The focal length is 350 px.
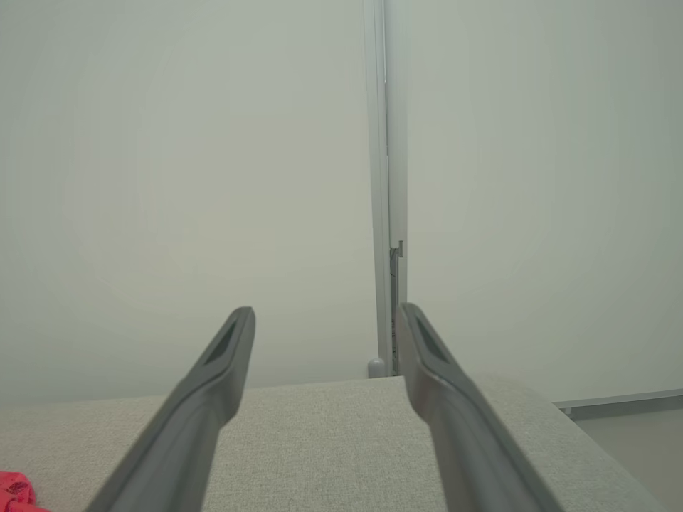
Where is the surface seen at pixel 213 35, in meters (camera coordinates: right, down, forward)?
(-0.222, -0.383, 0.589)

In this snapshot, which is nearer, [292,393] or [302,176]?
[292,393]

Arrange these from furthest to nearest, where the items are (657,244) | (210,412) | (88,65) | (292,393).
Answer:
(657,244), (88,65), (292,393), (210,412)

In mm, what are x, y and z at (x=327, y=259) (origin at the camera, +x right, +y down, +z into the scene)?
(-28, 7, 709)

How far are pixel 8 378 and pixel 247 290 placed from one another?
1.947 ft

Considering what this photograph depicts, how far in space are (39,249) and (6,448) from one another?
43.8 cm

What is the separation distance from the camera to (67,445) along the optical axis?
367mm

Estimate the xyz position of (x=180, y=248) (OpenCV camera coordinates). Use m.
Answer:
(-0.320, -0.015, 0.680)

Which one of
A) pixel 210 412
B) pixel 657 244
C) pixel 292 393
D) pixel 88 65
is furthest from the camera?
pixel 657 244

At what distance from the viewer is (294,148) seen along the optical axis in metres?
0.65

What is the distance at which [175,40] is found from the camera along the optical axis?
0.58m

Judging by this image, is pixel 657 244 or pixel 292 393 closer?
pixel 292 393

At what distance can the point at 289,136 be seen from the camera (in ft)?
2.12

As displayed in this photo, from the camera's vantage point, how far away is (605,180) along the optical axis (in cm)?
69.5

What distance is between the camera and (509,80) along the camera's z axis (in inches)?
25.28

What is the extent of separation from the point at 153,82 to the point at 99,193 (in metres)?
0.23

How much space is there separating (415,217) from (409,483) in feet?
1.59

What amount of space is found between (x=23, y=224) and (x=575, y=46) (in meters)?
1.09

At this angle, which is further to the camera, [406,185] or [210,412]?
[406,185]

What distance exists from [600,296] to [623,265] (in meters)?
0.08

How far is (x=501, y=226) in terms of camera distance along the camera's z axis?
71.4 centimetres

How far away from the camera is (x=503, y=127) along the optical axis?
664 millimetres

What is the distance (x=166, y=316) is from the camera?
714 mm
